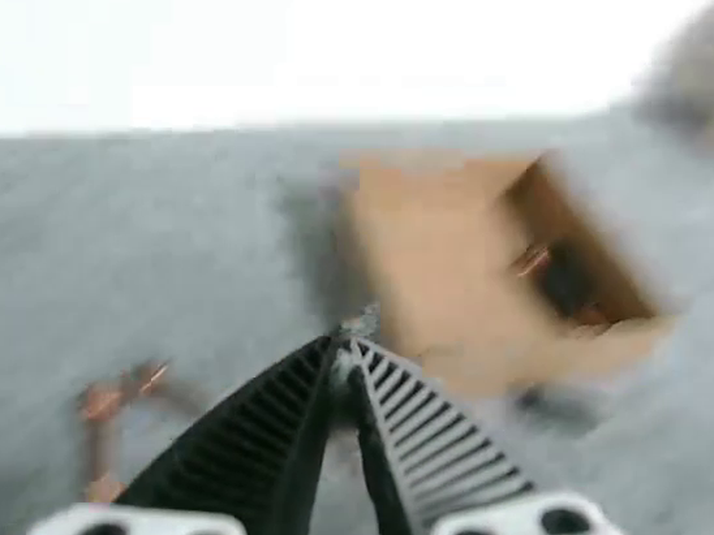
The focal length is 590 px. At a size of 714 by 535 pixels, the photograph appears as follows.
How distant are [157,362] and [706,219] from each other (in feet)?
1.386

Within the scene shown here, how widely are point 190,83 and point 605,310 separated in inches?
12.85

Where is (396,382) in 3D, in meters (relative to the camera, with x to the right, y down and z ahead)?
(0.008, 0.022, 0.112)

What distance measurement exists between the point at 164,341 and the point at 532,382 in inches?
7.87

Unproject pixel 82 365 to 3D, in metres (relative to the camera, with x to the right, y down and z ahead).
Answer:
(-0.139, 0.049, 0.307)

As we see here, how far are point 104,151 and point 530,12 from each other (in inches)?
13.44

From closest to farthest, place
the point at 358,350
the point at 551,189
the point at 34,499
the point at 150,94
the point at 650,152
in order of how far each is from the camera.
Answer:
the point at 358,350 < the point at 34,499 < the point at 551,189 < the point at 150,94 < the point at 650,152

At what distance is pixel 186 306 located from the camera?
0.340 m

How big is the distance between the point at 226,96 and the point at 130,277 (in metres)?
0.172

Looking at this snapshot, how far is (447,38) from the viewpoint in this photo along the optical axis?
18.06 inches

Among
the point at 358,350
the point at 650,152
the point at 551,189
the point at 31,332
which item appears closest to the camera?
the point at 358,350

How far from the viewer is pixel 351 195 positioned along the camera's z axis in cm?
34.5

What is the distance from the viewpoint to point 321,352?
121 mm

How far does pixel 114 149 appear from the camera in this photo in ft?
1.405

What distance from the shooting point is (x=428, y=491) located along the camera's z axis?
84 millimetres

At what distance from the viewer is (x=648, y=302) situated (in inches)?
12.66

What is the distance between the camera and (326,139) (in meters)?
0.471

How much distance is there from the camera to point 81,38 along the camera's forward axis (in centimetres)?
39.0

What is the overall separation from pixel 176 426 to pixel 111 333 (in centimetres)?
6.8

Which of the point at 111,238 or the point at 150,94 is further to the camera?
the point at 150,94

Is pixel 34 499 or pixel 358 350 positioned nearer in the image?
pixel 358 350

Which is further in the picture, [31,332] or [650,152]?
[650,152]

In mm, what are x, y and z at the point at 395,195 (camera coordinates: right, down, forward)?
(26, -49, 402)
